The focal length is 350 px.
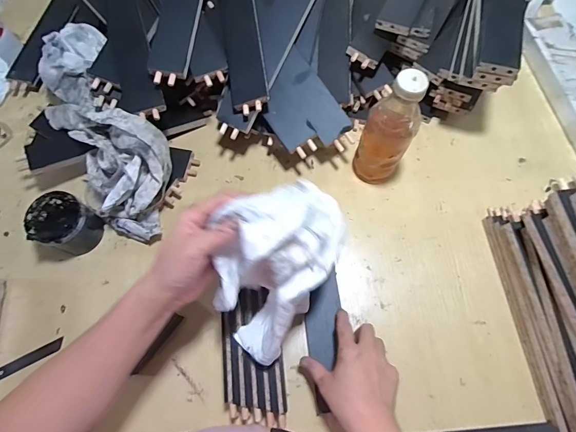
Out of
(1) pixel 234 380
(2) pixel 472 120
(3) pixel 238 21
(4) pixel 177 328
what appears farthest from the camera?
(2) pixel 472 120

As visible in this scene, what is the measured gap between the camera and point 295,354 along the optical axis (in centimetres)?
50.7

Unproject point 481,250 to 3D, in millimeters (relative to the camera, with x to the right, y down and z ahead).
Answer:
(304, 54, 557)

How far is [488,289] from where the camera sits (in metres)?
0.537

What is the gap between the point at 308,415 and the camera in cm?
48.1

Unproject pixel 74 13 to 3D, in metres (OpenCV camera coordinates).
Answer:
(-0.420, -0.398, 0.695)

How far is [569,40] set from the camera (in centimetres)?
66.0

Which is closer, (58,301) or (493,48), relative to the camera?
(493,48)

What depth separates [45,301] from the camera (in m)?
0.535

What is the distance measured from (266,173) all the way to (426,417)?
1.417 ft

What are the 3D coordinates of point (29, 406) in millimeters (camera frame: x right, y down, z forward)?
(-225, 166, 308)

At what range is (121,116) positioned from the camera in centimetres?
50.9

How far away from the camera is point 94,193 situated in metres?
0.589

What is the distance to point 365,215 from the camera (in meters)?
0.581

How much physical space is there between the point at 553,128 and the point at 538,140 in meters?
0.042

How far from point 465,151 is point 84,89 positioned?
65.8 cm

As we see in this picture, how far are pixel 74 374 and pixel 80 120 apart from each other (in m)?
0.400

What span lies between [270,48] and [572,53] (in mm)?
557

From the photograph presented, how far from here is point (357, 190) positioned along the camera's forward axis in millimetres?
601

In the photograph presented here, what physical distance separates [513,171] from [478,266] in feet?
0.619

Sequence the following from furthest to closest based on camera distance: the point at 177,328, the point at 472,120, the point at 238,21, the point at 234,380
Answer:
the point at 472,120
the point at 238,21
the point at 177,328
the point at 234,380

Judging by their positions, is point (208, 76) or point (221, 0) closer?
point (208, 76)

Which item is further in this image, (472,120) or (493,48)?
(472,120)
